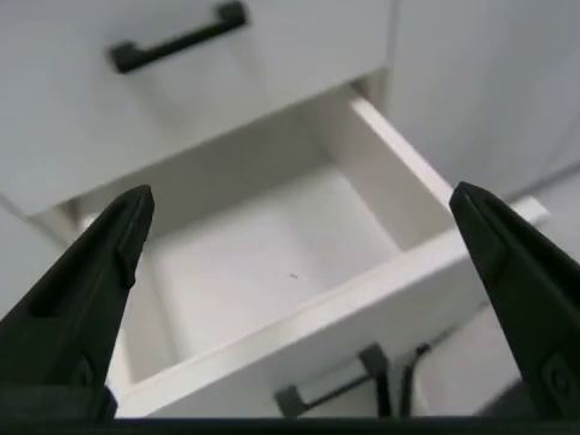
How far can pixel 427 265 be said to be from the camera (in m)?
0.292

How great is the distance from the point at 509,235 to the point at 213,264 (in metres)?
0.438

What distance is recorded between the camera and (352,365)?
14.32 inches

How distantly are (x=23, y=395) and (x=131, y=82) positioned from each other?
29.6cm

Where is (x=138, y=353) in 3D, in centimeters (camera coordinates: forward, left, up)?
(33.4, 13.2, -11.8)

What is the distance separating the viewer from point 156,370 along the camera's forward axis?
35.9 cm

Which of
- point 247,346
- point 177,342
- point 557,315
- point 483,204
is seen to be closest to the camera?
point 557,315

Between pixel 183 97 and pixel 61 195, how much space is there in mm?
146

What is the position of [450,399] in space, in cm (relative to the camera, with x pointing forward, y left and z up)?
(51.5, -20.7, -23.7)

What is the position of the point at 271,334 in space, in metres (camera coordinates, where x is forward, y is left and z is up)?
(0.272, 0.014, -0.081)

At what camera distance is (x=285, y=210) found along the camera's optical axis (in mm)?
544

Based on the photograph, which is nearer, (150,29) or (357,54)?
(150,29)

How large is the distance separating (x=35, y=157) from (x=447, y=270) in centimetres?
34.2

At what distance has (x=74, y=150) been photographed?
1.084ft

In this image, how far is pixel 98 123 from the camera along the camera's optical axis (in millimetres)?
323

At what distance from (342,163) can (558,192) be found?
0.577 meters

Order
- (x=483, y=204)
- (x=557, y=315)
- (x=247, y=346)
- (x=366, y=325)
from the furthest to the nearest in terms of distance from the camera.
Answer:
(x=366, y=325)
(x=247, y=346)
(x=483, y=204)
(x=557, y=315)

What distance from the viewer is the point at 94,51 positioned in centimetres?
28.3

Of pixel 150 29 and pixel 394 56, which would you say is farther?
pixel 394 56

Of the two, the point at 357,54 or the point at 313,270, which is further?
the point at 313,270

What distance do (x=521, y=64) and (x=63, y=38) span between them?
52.2cm

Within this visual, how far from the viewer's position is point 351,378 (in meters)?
0.358

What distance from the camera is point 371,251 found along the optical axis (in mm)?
493
